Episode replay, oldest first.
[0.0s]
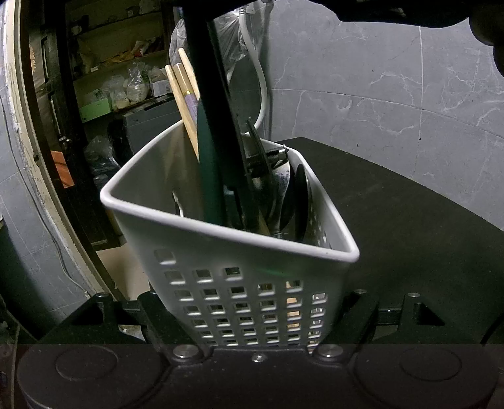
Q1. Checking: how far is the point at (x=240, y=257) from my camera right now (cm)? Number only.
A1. 7.2

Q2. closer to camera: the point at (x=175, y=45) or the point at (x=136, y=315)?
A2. point at (x=136, y=315)

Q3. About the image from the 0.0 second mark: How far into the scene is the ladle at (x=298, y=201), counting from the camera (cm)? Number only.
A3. 13.8

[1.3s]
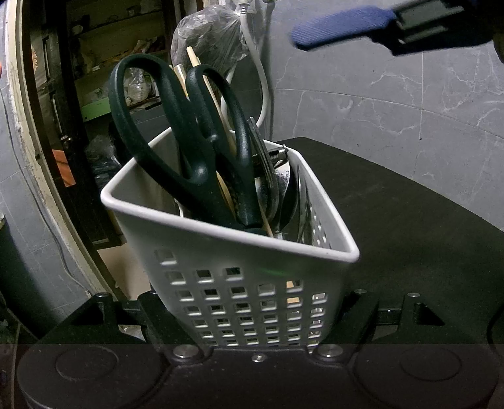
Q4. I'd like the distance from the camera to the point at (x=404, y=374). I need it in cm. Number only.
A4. 3.9

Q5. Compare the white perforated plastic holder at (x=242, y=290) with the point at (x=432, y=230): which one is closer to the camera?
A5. white perforated plastic holder at (x=242, y=290)

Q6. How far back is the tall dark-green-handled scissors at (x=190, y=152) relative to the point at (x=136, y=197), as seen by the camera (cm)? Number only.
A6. 2.1

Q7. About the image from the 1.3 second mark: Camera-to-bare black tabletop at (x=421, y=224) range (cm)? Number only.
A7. 29.8

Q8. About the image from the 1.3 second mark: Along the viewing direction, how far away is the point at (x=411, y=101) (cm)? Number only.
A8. 35.9

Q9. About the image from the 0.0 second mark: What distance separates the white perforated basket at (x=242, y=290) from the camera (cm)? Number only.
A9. 8.2

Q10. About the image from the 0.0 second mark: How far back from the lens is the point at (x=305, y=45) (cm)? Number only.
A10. 55.2

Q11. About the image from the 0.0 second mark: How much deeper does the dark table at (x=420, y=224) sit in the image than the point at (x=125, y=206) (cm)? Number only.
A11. 23.4

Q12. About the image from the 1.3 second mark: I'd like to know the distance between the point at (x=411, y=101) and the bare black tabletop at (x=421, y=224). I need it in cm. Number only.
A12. 23.6

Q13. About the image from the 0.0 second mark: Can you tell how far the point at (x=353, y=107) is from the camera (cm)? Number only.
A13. 49.9

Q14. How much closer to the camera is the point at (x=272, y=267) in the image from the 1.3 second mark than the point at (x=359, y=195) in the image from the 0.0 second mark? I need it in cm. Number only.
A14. 30.9

